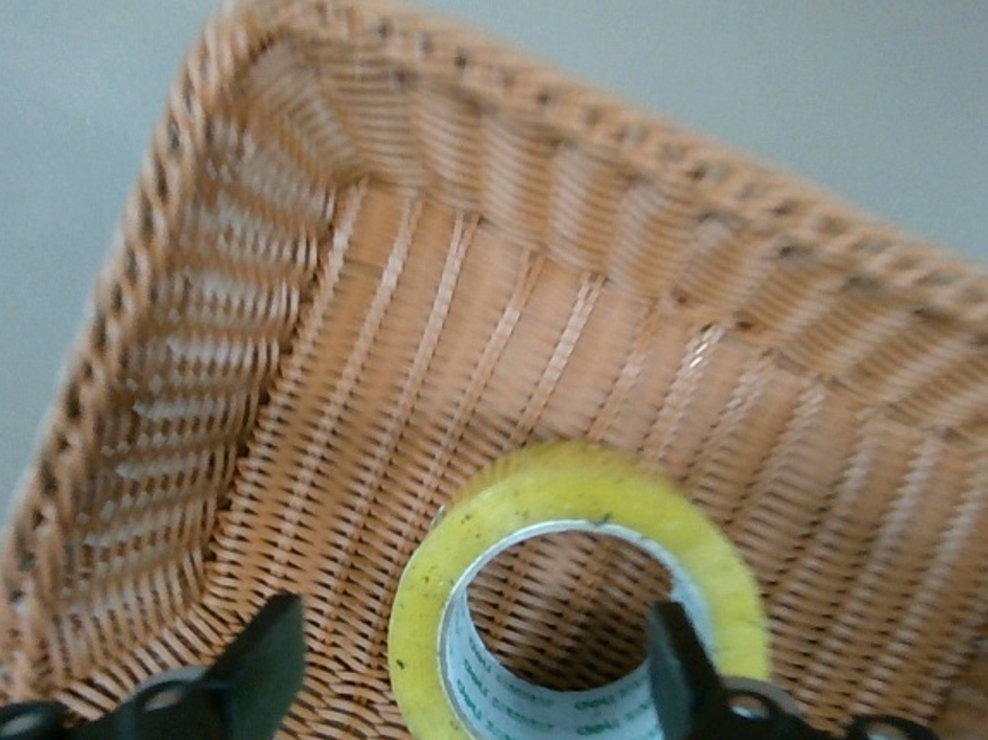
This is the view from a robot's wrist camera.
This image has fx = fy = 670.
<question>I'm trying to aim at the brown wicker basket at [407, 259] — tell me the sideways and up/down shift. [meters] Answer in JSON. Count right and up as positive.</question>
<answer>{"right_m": -0.029, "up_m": 0.103}</answer>
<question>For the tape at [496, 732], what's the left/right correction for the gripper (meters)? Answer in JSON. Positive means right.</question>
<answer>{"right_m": 0.003}</answer>
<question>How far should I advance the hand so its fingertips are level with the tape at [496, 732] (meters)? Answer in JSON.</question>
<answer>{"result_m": 0.043}</answer>
